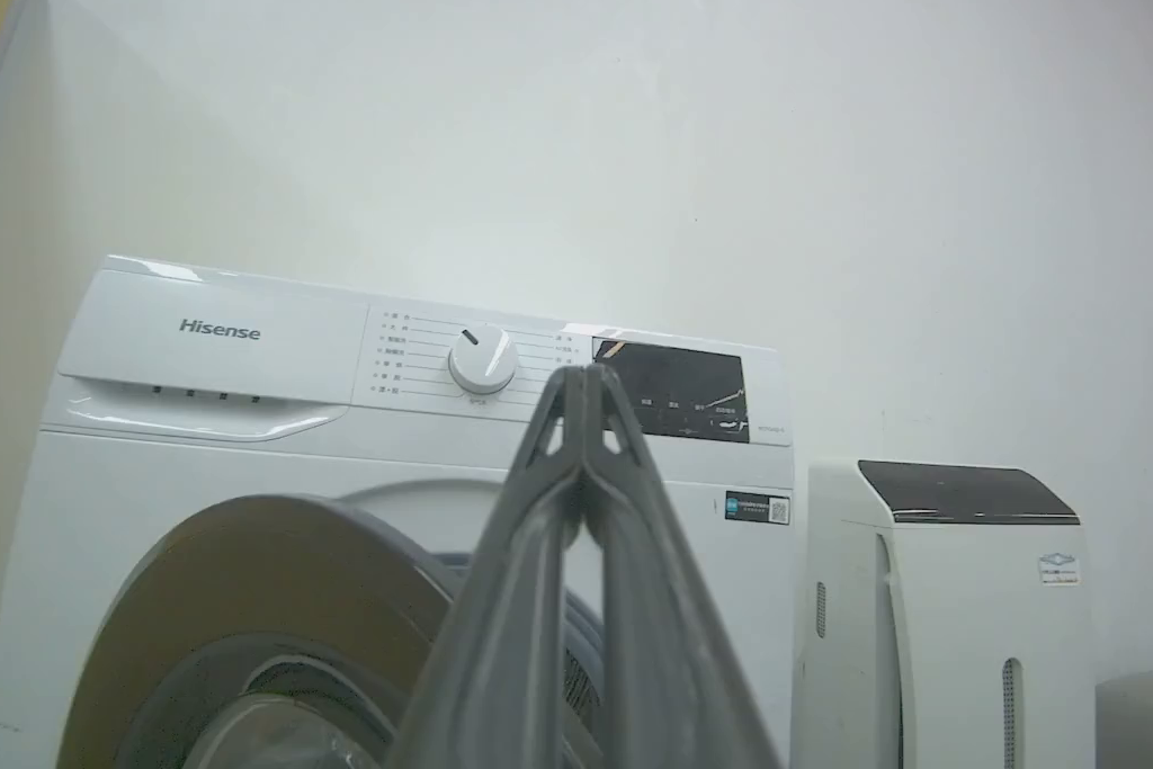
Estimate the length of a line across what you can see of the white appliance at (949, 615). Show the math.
Real size ≈ 38.3 cm
Opposite edges: (808, 613), (1090, 617)
Size in pixels = √((1090 − 808)² + (617 − 613)²) = 282 px
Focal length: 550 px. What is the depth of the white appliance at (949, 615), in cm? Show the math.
Depth = focal length × real size / size in pixels = 550 × 38.3 / 282 = 74.7 cm
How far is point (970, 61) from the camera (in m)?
1.122
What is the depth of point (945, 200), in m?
1.065
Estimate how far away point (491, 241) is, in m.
0.894
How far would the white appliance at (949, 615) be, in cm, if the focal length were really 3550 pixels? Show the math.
Depth = focal length × real size / size in pixels = 3550 × 38.3 / 282 = 482.1 cm
